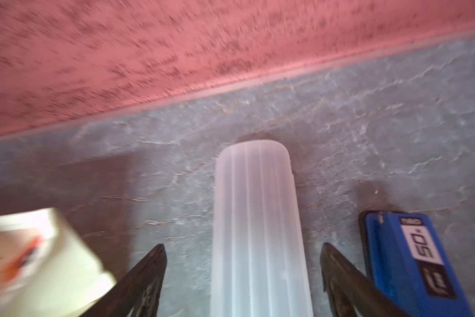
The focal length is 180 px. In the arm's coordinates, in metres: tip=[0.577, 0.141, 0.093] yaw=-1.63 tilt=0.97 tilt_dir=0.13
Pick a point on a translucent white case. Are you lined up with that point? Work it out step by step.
Translucent white case: pixel (253, 219)
Going straight down, the gripper lands at: (260, 255)
Error right in the image: about -0.005 m
Error up in the image: about 0.026 m
Image right, in the arm's axes = (cos(yaw), sin(yaw)) = (cos(-1.63), sin(-1.63)) = (-0.059, -0.998)
Image up, in the arm's axes = (-sin(yaw), cos(yaw)) = (0.998, -0.059)
Move = error right * image right + error up * image up = -0.005 * (-0.059, -0.998) + 0.026 * (0.998, -0.059) = (0.026, 0.003) m
Target = tip + move = (0.577, 0.141) + (0.026, 0.003) = (0.603, 0.144) m
Distance to move = sqrt(0.026^2 + 0.003^2) = 0.026 m
Lined up (within 0.02 m)? 0.026 >= 0.02, so no
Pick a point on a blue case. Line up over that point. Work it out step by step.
Blue case: pixel (412, 261)
Going straight down, the gripper lands at: (260, 255)
Error right in the image: about 0.093 m
Error up in the image: about -0.001 m
Image right, in the arm's axes = (cos(yaw), sin(yaw)) = (cos(-1.63), sin(-1.63)) = (-0.059, -0.998)
Image up, in the arm's axes = (-sin(yaw), cos(yaw)) = (0.998, -0.059)
Move = error right * image right + error up * image up = 0.093 * (-0.059, -0.998) + (-0.001) * (0.998, -0.059) = (-0.006, -0.093) m
Target = tip + move = (0.577, 0.141) + (-0.006, -0.093) = (0.571, 0.048) m
Distance to move = sqrt((-0.006)^2 + (-0.093)^2) = 0.093 m
Lined up before the move (within 0.02 m)? 0.093 >= 0.02, so no
